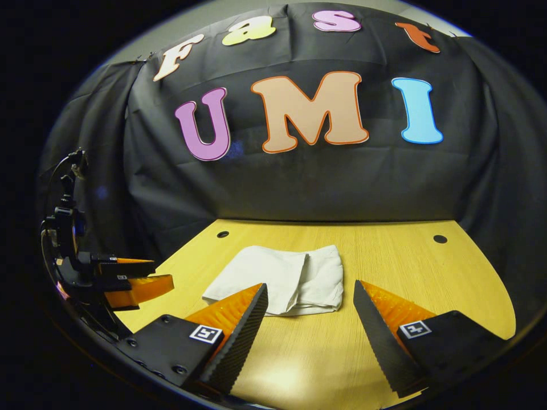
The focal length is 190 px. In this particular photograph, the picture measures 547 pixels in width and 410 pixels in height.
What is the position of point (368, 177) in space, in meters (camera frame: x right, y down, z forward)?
(0.330, -0.112, 0.573)

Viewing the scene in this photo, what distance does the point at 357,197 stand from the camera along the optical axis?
0.62 metres

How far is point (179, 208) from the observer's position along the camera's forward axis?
2.968 feet

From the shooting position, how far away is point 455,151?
376 millimetres

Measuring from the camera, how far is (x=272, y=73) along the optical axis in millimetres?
499

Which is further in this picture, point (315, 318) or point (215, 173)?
point (215, 173)

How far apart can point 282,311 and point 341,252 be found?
0.30m

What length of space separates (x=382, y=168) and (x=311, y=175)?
257 mm

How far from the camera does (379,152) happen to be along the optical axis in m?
0.52

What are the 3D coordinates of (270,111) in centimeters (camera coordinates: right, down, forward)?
(-2.4, -37.8, 57.5)

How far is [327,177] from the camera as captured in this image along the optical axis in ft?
2.08

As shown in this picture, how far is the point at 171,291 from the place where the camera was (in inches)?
18.60

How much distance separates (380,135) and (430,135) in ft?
0.63

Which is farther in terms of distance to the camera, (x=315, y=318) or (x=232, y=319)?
(x=315, y=318)

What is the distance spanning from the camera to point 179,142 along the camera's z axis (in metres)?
0.76

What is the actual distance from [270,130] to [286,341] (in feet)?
2.31

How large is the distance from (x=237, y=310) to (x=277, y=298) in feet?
0.99

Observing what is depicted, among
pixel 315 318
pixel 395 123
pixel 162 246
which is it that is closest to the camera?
pixel 315 318

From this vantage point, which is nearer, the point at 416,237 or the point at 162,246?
the point at 416,237

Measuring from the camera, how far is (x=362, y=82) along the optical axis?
1.395 ft

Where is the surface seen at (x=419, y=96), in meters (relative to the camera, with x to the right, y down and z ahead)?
(0.468, -0.440, 0.362)

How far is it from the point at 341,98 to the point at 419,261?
634 mm

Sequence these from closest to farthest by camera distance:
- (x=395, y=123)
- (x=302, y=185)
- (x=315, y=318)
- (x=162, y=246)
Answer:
(x=315, y=318), (x=395, y=123), (x=302, y=185), (x=162, y=246)
